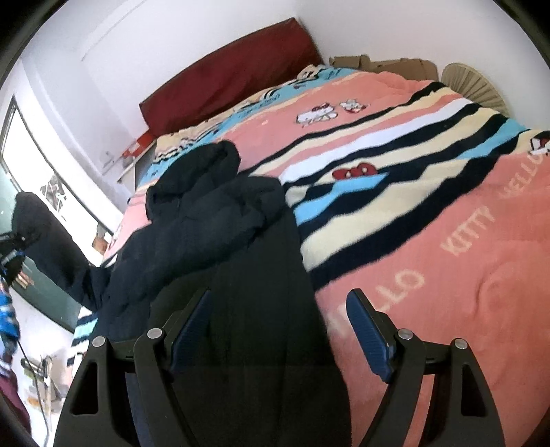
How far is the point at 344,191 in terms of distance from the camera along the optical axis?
27.8 cm

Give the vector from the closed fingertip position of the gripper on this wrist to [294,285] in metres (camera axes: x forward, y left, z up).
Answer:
(0.058, -0.012, -0.009)

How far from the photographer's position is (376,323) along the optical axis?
0.078m

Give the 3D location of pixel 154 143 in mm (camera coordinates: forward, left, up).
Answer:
(1442, 1067, 770)

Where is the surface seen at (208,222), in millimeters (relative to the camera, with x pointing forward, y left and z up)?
(358, 128, 21)

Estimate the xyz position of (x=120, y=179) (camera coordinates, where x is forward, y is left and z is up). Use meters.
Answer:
(1.266, 1.251, 0.431)

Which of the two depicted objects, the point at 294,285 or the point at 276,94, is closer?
the point at 294,285

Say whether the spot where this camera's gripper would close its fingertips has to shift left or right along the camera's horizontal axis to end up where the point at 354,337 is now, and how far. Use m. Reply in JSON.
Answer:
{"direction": "right", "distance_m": 0.058}

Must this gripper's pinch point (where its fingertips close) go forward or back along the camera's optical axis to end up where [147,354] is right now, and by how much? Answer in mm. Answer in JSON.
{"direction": "back", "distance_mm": 74}

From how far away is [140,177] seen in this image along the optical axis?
1368 millimetres

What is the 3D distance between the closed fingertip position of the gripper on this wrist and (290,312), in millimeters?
46

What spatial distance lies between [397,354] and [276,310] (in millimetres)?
123

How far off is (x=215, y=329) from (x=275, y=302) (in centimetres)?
6.9

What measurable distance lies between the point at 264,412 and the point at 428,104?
0.658m

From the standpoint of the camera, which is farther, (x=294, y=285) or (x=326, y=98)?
(x=326, y=98)

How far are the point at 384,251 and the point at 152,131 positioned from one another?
189.2 centimetres

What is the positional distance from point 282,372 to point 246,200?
0.903 ft

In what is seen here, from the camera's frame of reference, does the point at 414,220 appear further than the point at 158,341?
Yes

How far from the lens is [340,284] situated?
19.1 cm

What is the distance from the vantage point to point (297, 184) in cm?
40.2

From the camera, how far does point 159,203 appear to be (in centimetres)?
50.4

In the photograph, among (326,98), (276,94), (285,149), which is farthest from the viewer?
(276,94)

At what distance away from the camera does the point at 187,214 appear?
1.325 feet

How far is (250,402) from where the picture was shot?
11.9 centimetres

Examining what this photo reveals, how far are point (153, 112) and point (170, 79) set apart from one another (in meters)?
0.313

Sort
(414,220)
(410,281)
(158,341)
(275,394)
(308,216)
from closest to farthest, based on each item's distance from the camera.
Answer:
(158,341)
(275,394)
(410,281)
(414,220)
(308,216)

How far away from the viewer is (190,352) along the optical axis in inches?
2.88
